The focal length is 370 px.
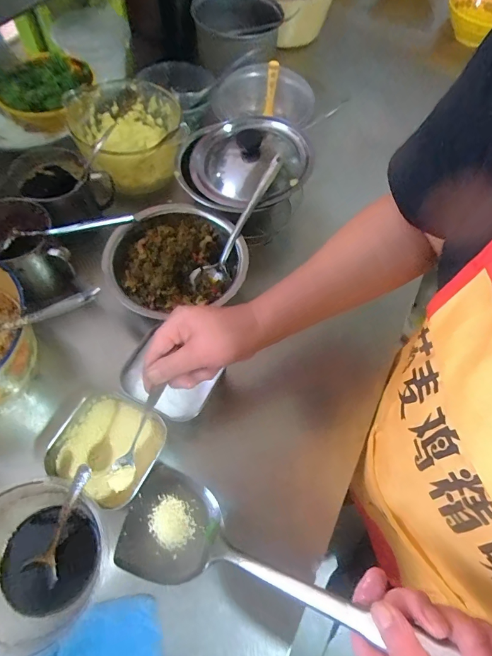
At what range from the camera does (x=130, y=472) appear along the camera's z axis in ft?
1.223

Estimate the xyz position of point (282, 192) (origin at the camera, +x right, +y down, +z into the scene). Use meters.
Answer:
(0.056, -0.205, 0.562)

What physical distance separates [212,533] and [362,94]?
1261 mm

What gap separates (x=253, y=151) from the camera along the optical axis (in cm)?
57.1

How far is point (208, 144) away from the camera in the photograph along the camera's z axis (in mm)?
593

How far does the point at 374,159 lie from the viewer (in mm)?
1309

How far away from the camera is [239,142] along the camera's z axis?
56.8 cm

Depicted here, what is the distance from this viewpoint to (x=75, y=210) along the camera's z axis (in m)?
0.528

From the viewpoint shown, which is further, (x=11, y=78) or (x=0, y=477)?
(x=11, y=78)

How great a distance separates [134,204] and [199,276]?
0.177m

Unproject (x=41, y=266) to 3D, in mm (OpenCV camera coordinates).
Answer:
(-269, -81, 490)

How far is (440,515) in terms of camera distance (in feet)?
0.954

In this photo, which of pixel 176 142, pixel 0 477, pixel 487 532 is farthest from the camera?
pixel 176 142

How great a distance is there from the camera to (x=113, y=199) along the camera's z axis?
557 millimetres

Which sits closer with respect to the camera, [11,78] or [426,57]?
[11,78]

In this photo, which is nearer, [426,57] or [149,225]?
[149,225]

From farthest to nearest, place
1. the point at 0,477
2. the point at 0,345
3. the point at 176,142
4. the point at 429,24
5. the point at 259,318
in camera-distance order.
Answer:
the point at 429,24, the point at 176,142, the point at 0,477, the point at 0,345, the point at 259,318

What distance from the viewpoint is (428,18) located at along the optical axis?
3.628ft

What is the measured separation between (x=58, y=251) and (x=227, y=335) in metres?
0.273

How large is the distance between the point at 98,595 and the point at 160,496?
0.123 metres

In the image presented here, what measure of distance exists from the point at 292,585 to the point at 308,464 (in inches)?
21.50

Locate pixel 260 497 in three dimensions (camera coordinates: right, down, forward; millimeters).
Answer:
(31, 359, 789)

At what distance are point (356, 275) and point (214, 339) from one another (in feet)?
0.529
